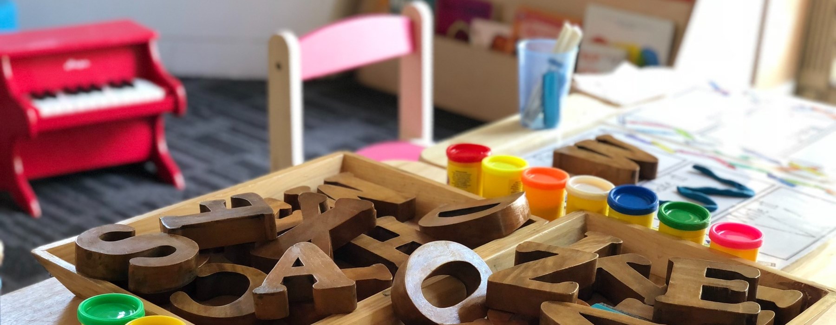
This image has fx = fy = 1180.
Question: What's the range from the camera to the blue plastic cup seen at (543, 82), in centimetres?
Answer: 138.1

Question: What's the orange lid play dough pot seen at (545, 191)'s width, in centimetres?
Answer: 5.1

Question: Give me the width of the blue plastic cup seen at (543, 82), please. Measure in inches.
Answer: 2.4

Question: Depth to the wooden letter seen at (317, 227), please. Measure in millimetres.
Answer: 1008

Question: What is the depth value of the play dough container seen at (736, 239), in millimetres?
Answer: 1040

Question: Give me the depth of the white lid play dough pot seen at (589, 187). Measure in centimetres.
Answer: 113.5

